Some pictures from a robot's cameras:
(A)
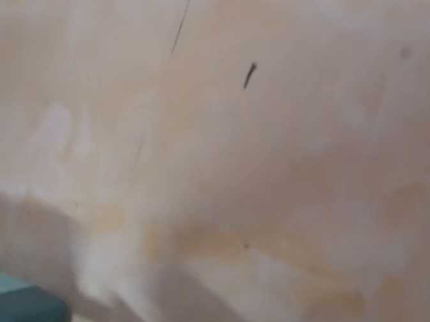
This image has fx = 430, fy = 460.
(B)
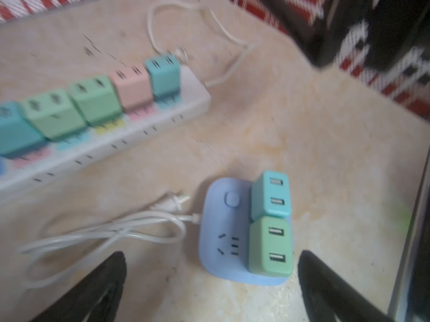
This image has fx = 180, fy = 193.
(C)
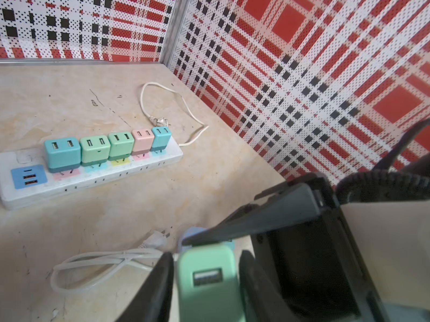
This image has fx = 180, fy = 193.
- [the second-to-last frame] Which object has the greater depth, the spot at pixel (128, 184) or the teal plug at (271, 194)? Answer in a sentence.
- In terms of distance to the camera, between the spot at pixel (128, 184) and the teal plug at (271, 194) the larger belongs to the spot at pixel (128, 184).
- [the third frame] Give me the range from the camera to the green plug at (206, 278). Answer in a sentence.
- The estimated depth of the green plug at (206, 278) from the camera is 0.074 metres.
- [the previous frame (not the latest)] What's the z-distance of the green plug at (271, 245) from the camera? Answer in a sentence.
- Measured from the camera, the green plug at (271, 245) is 0.144 metres away.
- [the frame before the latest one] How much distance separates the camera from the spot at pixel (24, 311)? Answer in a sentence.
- Relative to the camera, the spot at pixel (24, 311) sits at a depth of 0.162 metres.
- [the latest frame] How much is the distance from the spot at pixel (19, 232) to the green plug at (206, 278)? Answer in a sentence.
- The direct distance between the spot at pixel (19, 232) and the green plug at (206, 278) works out to 0.304 metres.
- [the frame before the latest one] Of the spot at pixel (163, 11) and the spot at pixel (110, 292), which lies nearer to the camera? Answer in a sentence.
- Between the spot at pixel (163, 11) and the spot at pixel (110, 292), the lens is nearest to the spot at pixel (110, 292).
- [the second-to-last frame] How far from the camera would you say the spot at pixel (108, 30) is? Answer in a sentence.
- In camera coordinates, the spot at pixel (108, 30) has a depth of 0.357 metres.
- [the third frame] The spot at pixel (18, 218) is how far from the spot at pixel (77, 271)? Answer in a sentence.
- Measured point to point, the spot at pixel (77, 271) and the spot at pixel (18, 218) are 0.108 metres apart.
